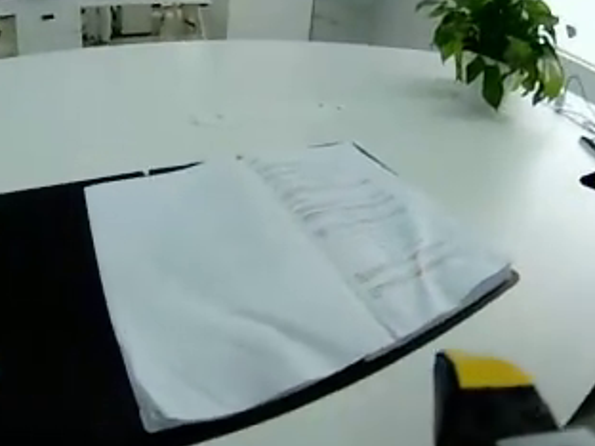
From this vantage point, how far off is pixel (515,35), in inches? Answer: 29.9 inches
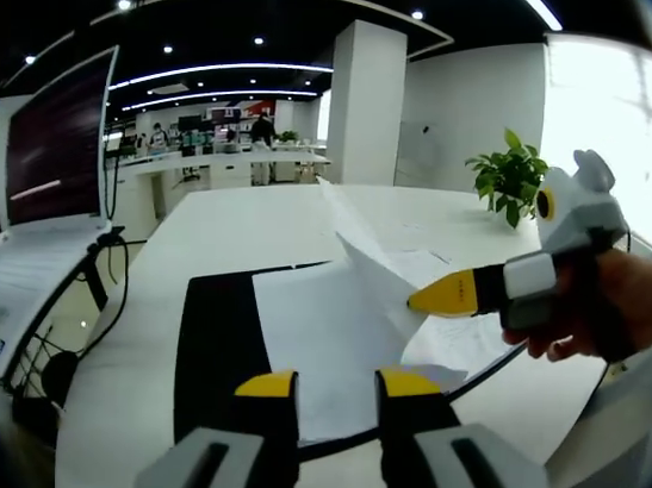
From this vantage point, how far off is pixel (345,49), in inches? Answer: 96.5 inches
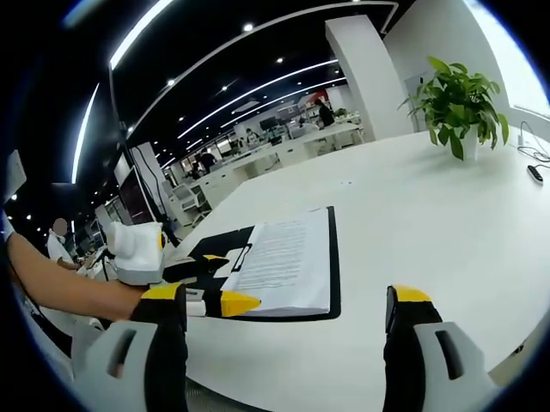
From this vantage point, how far off is pixel (276,258), in inches? Answer: 14.3 inches
